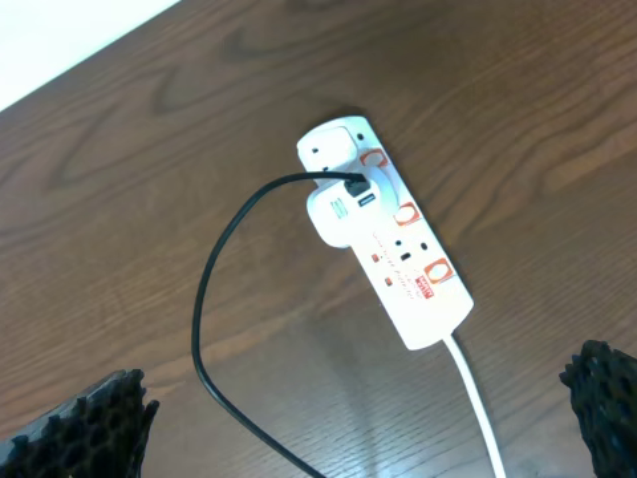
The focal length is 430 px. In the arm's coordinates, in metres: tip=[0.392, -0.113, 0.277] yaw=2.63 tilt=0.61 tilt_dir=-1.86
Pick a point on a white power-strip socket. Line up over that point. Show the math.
White power-strip socket: at (385, 230)
Spot straight below the gripper: (392, 329)
Offset right in the picture ≈ -0.003 m
Offset up in the picture ≈ 0.083 m
Picture right, in the arm's axes = (cos(yaw), sin(yaw)) = (cos(2.63), sin(2.63)) = (-0.872, 0.490)
Picture up, in the arm's axes = (-sin(yaw), cos(yaw)) = (-0.490, -0.872)
Move = offset right × picture right + offset up × picture up = -0.003 × (-0.872, 0.490) + 0.083 × (-0.490, -0.872) = (-0.038, -0.074) m
New position = tip + move = (0.392, -0.113) + (-0.038, -0.074) = (0.354, -0.187) m
Length of the move = √((-0.038)² + (-0.074)²) = 0.083 m
Lined up before moving (within 0.02 m)? 0.083 ≥ 0.02, so no
